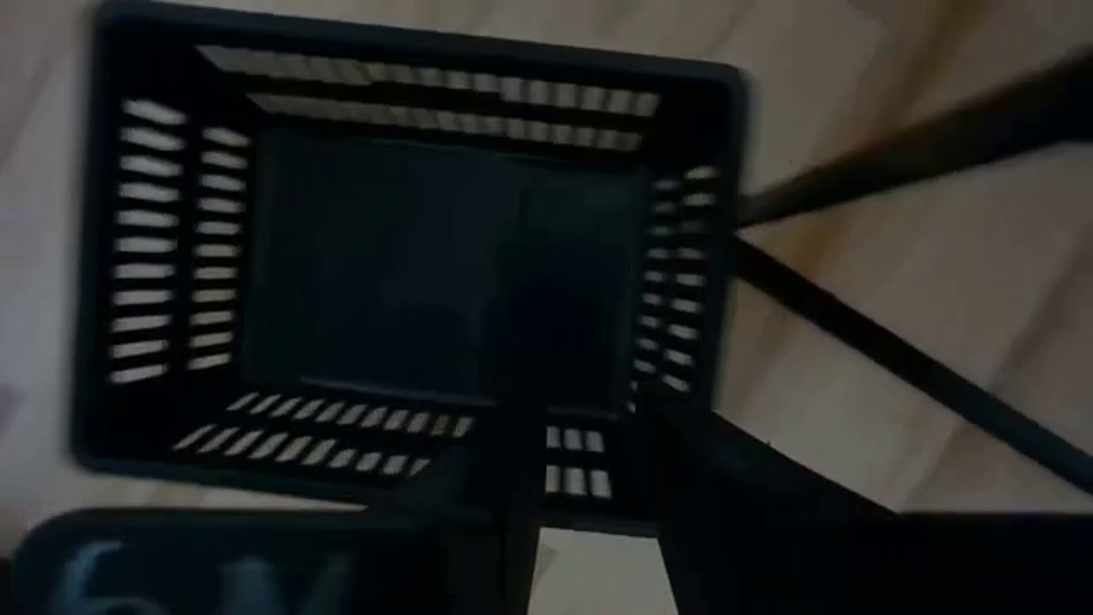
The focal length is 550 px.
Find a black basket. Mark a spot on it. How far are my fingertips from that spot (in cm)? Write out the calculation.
Where the fingertips would meet: at (601, 409), depth ~ 11.0 cm
Black basket: at (354, 176), depth ~ 17.7 cm
Ahead = object depth - fingertip depth = 17.7 - 11.0 = 6.7 cm
Right of the fingertips ~ -7.3 cm
Down from the fingertips ~ -6.3 cm
Total distance = sqrt(ahead**2 + right**2 + down**2) = sqrt(6.7**2 + (-7.3)**2 + (-6.3)**2) = 11.7 cm
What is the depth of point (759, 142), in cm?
17.6
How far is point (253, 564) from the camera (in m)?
0.033
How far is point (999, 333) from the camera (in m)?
0.183
